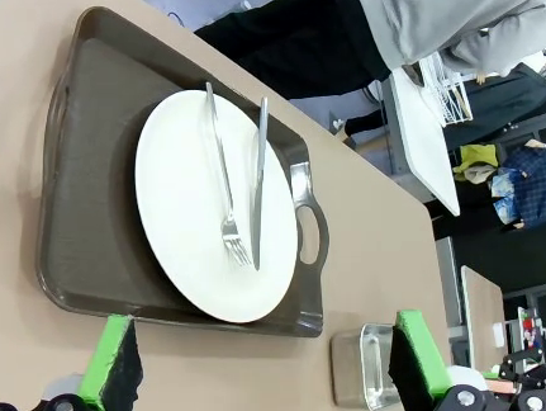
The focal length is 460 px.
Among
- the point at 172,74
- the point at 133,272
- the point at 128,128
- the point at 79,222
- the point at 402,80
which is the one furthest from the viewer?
the point at 402,80

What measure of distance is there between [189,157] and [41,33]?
0.646 ft

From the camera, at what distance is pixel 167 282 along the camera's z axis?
41.8 cm

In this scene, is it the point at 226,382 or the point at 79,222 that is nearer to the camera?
the point at 79,222

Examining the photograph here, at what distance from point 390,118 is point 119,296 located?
44.89 inches

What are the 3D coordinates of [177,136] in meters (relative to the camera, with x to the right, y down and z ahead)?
(-0.098, -0.071, 0.463)

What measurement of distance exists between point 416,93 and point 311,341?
1.248m

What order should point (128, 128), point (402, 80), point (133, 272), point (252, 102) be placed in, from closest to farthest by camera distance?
point (133, 272), point (128, 128), point (252, 102), point (402, 80)

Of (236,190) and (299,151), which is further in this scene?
(299,151)

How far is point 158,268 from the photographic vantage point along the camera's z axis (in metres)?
0.413

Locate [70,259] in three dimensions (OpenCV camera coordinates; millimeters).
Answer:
(-161, 44, 341)

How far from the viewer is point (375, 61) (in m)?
1.131

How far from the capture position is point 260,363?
50.5 cm

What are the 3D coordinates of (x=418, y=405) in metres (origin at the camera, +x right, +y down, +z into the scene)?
(0.038, 0.052, 0.109)

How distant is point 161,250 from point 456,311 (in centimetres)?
215.3

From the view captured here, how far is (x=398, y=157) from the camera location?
1309 mm

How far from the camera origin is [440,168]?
1597mm

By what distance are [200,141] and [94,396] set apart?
0.410m

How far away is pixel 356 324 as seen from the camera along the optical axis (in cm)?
72.3

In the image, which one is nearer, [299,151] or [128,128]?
[128,128]

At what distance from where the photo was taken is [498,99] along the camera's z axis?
2296mm

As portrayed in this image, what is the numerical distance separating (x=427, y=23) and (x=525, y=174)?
7.873 ft

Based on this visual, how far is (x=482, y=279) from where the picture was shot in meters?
2.326
